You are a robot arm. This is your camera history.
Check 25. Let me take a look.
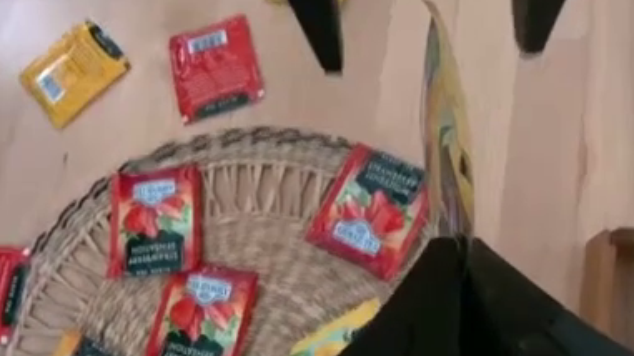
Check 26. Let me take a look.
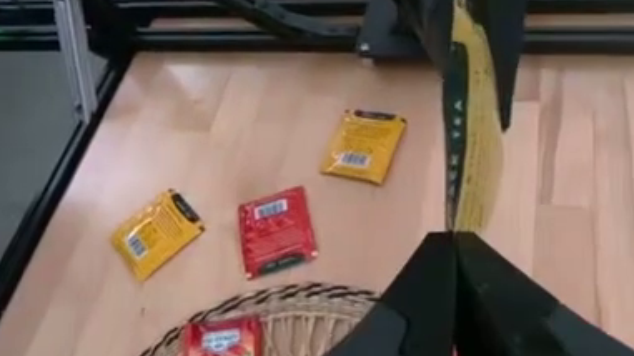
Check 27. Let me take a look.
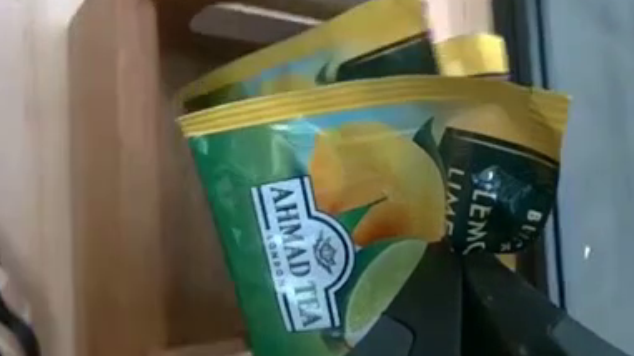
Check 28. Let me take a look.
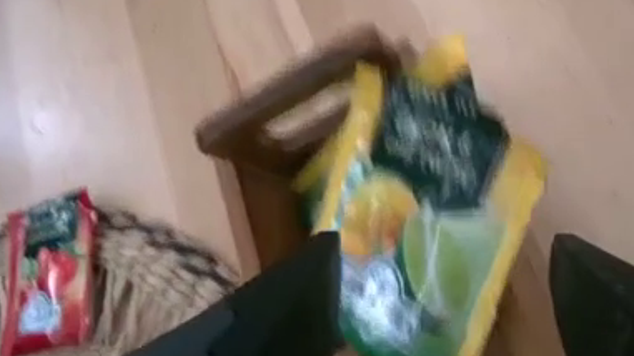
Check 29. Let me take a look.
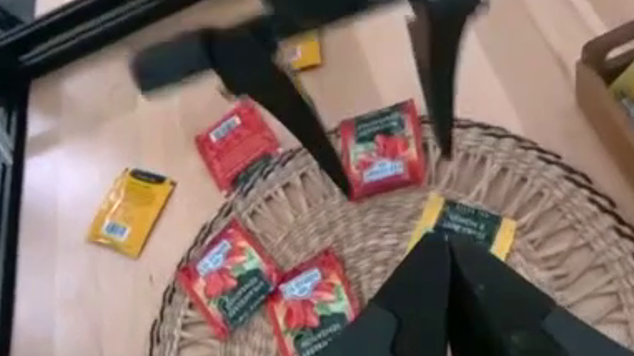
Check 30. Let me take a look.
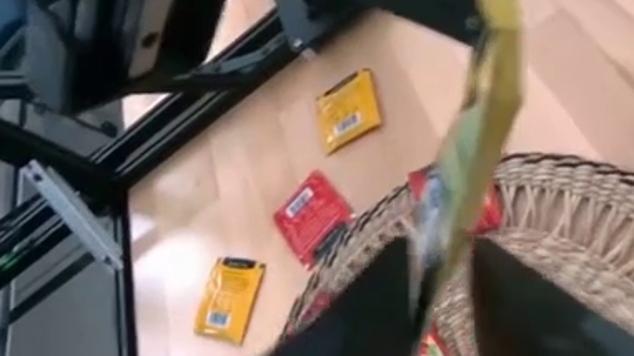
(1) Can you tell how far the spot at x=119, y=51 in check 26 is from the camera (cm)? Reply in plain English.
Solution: Roughly 67.8 cm.
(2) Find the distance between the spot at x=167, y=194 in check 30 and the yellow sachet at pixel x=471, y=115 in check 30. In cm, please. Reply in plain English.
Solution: 60.3 cm or so.
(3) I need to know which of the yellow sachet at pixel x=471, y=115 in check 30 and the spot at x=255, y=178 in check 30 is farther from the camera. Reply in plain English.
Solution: The spot at x=255, y=178 in check 30 is more distant.
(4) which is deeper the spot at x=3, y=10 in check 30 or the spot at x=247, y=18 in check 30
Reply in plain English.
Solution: The farther one is the spot at x=3, y=10 in check 30.
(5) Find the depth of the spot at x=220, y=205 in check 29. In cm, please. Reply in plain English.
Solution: Roughly 47.7 cm.
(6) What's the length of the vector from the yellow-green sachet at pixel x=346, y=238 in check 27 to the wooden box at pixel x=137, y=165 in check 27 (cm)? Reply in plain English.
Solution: Straight line: 4.5 cm.
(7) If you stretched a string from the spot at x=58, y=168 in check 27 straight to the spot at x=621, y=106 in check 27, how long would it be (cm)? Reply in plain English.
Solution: Looks like 216.6 cm.
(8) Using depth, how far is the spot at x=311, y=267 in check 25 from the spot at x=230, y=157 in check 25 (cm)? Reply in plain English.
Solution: Close to 10.2 cm.
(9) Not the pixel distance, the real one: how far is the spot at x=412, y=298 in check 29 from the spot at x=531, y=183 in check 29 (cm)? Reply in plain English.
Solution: Just about 32.4 cm.
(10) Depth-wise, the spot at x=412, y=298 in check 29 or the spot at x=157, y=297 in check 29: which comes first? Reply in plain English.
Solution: It looks like the spot at x=412, y=298 in check 29 is nearer.
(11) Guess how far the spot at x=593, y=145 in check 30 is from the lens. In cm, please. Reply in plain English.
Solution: I'd estimate 36.7 cm.
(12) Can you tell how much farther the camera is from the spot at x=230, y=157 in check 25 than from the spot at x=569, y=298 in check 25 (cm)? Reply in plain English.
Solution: It's 8.2 cm farther away.
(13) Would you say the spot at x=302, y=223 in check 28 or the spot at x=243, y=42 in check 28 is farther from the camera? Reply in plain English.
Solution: The spot at x=243, y=42 in check 28 is the more distant one.
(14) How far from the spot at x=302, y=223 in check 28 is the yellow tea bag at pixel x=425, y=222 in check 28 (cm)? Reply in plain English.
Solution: Somewhere around 8.0 cm.
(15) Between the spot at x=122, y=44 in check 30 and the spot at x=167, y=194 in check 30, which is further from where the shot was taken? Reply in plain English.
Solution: The spot at x=167, y=194 in check 30 lies farther out.
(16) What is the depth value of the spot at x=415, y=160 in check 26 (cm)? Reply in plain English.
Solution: Roughly 49.4 cm from the viewpoint.
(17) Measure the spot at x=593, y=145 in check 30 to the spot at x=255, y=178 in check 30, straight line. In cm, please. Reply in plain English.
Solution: approx 33.3 cm
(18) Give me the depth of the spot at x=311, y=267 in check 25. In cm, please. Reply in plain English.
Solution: Roughly 36.4 cm from the viewpoint.
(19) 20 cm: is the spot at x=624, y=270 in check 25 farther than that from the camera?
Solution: yes
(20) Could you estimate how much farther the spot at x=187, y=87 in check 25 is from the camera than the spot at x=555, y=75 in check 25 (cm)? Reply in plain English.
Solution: Just about 6.7 cm.
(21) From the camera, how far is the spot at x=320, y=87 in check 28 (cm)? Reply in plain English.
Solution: The spot at x=320, y=87 in check 28 sits about 16.8 cm away.
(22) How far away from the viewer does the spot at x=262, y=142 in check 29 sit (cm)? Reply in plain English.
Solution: That's 48.5 cm.
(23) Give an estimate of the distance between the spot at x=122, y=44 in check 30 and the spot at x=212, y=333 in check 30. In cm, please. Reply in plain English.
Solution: roughly 39.5 cm
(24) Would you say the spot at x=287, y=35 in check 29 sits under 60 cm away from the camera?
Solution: yes
